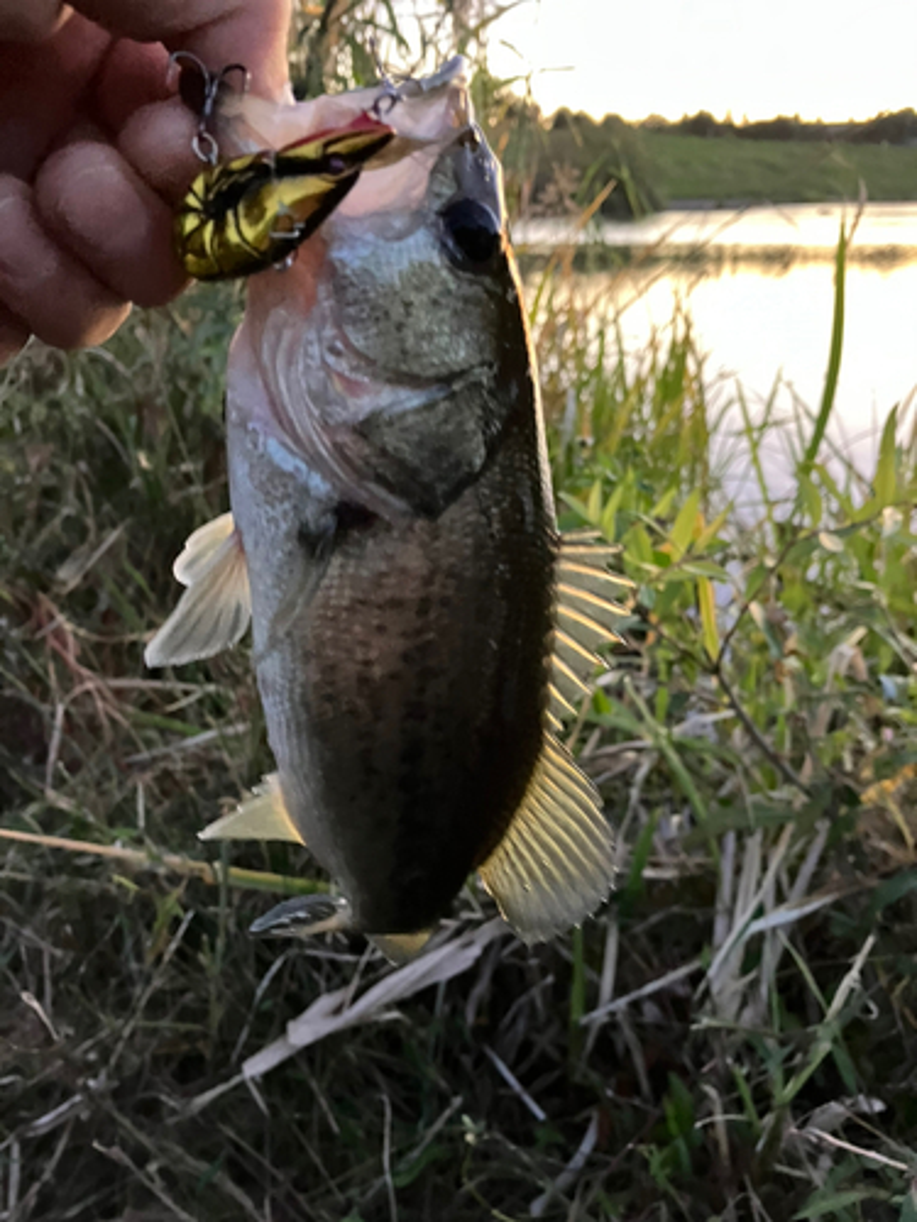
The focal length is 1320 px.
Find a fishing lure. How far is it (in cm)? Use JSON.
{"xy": [262, 186], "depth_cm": 24.0}
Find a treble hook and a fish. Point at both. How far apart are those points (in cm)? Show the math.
Treble hook: pixel (204, 98), depth ≈ 26.9 cm
Fish: pixel (404, 551), depth ≈ 27.5 cm
Gap across the image ≈ 10.1 cm
Depth gap = 27.5 − 26.9 = 0.6 cm
Straight-line distance = √(gap across the image² + depth gap²) = √(10.1² + 0.6²) = 10.1 cm
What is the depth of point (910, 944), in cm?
38.8
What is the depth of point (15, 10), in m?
0.283
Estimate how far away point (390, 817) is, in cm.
28.9
